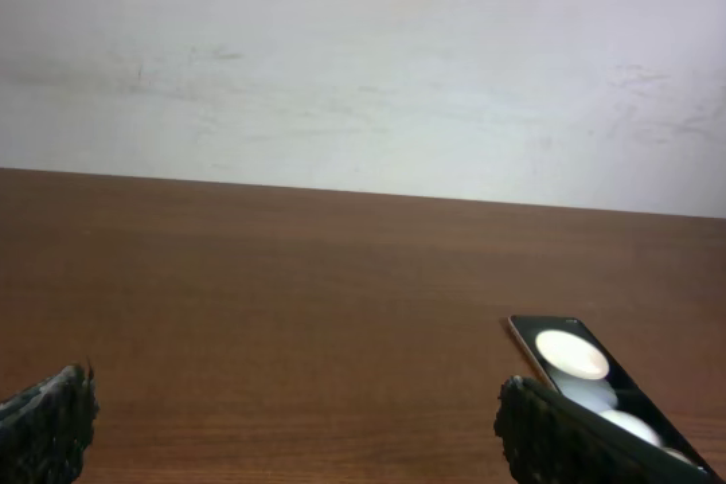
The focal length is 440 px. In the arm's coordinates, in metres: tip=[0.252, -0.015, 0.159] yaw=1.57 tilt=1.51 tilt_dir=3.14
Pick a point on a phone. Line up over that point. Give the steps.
Phone: pixel (576, 365)
Going straight down, the gripper lands: below the picture
Offset right in the picture ≈ 0.235 m
Offset up in the picture ≈ 0.193 m
Picture right, in the arm's axes = (cos(yaw), sin(yaw)) = (cos(1.57), sin(1.57)) = (0.001, 1.000)
Picture up, in the arm's axes = (-sin(yaw), cos(yaw)) = (-1.000, 0.001)
Move = offset right · picture right + offset up · picture up = 0.235 · (0.001, 1.000) + 0.193 · (-1.000, 0.001) = (-0.193, 0.235) m
New position = tip + move = (0.252, -0.015) + (-0.193, 0.235) = (0.059, 0.220) m
Length of the move = √((-0.193)² + 0.235²) = 0.304 m
Already lined up (within 0.02 m)? 0.304 ≥ 0.02, so no
